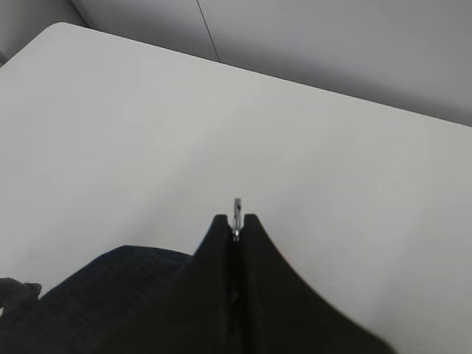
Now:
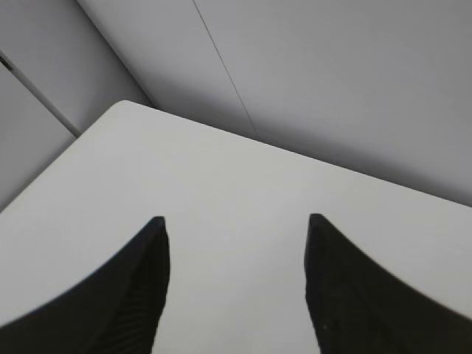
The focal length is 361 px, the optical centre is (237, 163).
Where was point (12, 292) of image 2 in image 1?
out of view
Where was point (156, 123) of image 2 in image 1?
[101, 46]
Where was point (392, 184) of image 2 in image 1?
[372, 104]
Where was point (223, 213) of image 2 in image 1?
[187, 140]
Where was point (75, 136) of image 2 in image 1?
[2, 63]
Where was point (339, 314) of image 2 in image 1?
on the gripper
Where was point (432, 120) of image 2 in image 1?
[428, 23]
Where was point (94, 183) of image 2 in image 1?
[27, 112]
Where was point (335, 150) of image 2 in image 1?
[309, 73]
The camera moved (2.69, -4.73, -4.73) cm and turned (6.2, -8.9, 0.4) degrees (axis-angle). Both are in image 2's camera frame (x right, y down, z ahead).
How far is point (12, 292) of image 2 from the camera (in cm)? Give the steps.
Match in image 1: out of view, so can't triangulate
Depth by eye ≈ 53.9 cm
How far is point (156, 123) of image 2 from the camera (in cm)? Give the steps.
Match in image 1: (101, 46)
Lens distortion: small
With the camera's turn undone = (101, 46) rotated by (-6.2, 8.9, -0.4) degrees = (164, 93)
Parallax in y = 93 − 123 = -30 px
Pixels from centre = 93 − 163 = -70 px
Depth = (focal length × move down − pixels from centre × move ahead) / parallax = (361 × (-4.73) − (-70) × (-4.73)) / (-30) = (-1707.53 − 331.1) / (-30) = -2038.63 / (-30) = 68.0 cm
